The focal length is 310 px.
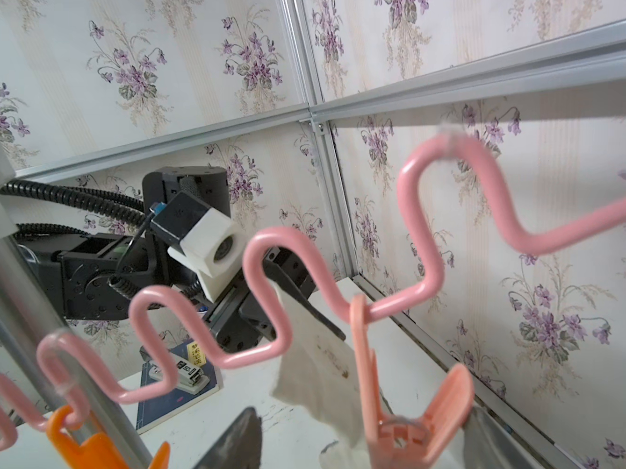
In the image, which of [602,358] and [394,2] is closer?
[602,358]

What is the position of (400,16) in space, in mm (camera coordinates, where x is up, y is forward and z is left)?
(268, 411, -118)

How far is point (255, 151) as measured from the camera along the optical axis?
73.6cm

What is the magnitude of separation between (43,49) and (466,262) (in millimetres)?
760

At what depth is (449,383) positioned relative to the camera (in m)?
0.097

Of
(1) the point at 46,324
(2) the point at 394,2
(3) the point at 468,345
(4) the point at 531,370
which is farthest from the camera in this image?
(3) the point at 468,345

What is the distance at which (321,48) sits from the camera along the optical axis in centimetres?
64.3

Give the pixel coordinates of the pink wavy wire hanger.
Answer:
(277, 238)

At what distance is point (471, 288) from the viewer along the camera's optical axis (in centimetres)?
43.0

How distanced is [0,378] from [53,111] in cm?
63.8

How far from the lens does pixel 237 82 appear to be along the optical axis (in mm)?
692

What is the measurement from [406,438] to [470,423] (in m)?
0.021

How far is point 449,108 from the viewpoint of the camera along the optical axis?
1.246ft

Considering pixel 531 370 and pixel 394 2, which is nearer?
pixel 531 370

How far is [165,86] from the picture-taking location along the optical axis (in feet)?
2.170

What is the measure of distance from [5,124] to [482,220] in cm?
78.0

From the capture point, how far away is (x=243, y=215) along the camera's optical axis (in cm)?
76.3

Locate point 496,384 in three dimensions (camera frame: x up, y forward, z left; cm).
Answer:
(-20.2, 41.5, -26.5)
